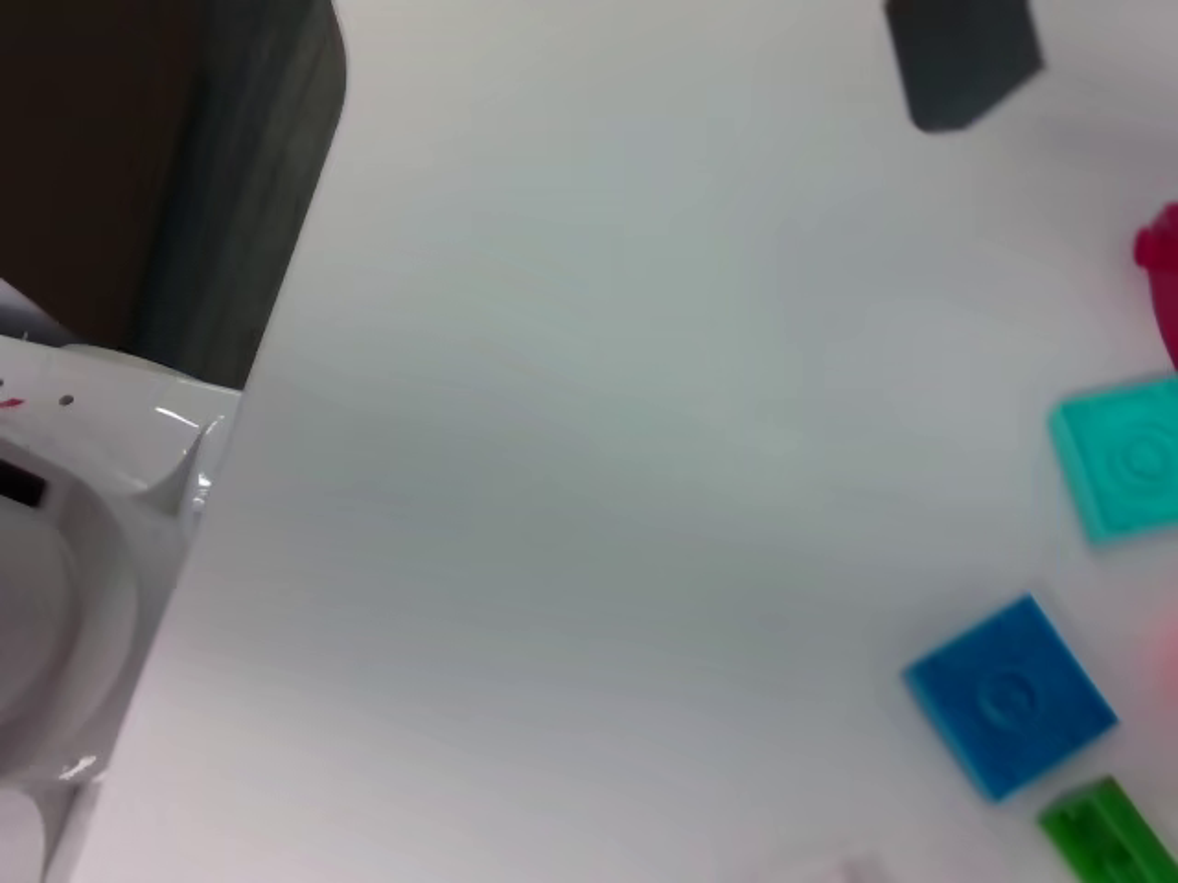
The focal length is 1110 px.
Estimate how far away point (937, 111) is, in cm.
28.5
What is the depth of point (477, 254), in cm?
28.3
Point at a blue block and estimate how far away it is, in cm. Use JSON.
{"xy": [1013, 703], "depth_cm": 23.6}
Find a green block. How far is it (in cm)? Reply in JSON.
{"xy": [1094, 826], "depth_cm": 22.7}
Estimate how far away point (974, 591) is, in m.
0.25
